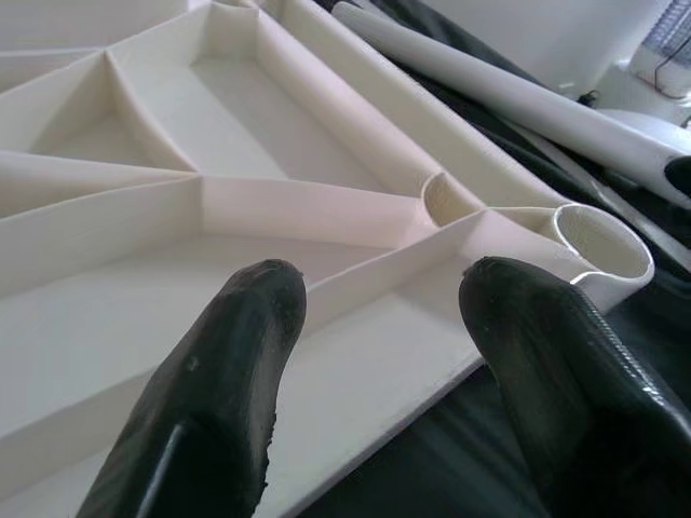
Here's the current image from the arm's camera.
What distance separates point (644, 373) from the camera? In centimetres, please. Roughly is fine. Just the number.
6
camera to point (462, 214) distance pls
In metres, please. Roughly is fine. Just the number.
0.22
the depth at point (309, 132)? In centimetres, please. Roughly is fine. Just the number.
26
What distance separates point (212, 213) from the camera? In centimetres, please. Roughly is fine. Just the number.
19
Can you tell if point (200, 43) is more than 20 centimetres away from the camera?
yes
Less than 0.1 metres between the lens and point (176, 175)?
no
